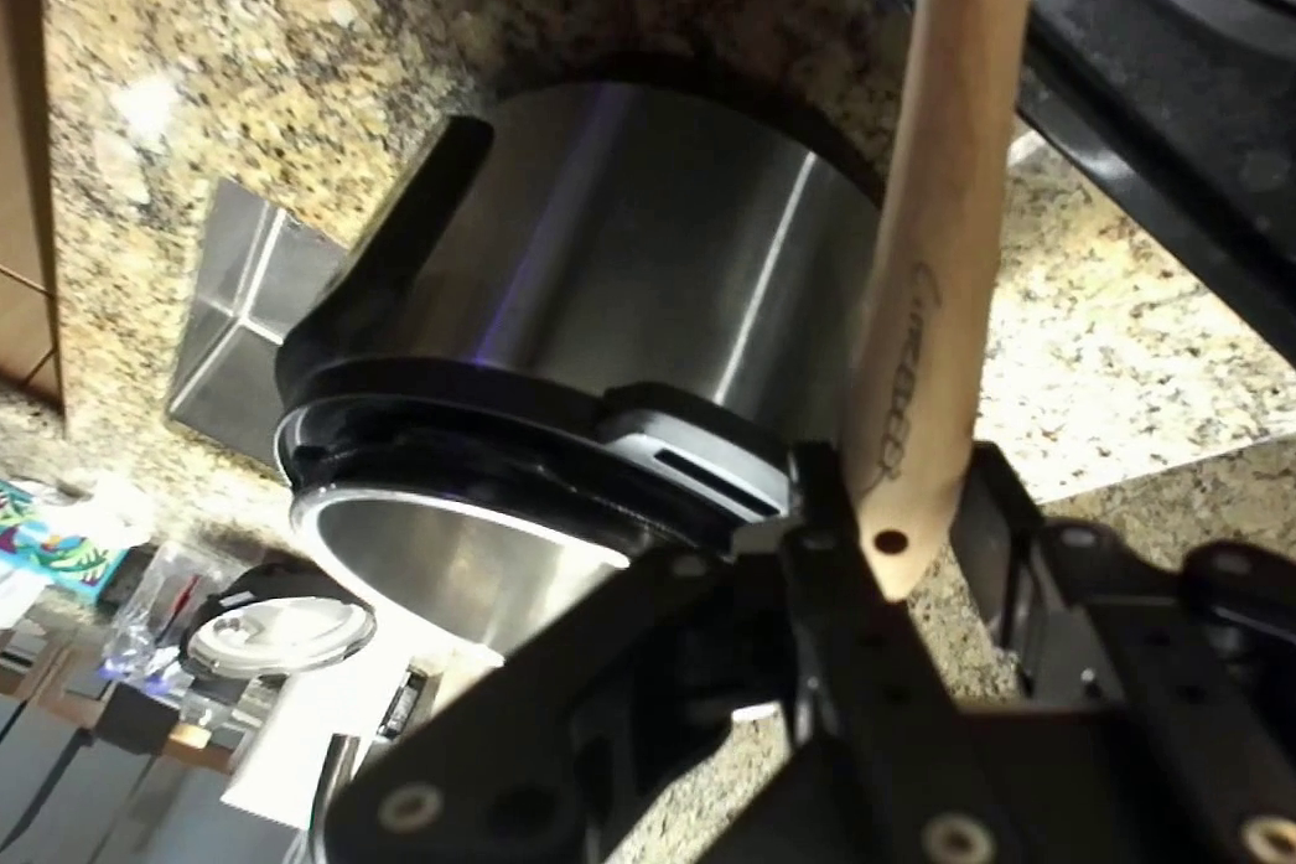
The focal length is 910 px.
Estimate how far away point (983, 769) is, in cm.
7.7
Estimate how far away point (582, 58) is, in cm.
39.3
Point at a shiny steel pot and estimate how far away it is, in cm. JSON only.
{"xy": [576, 335], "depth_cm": 28.5}
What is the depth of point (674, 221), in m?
0.316
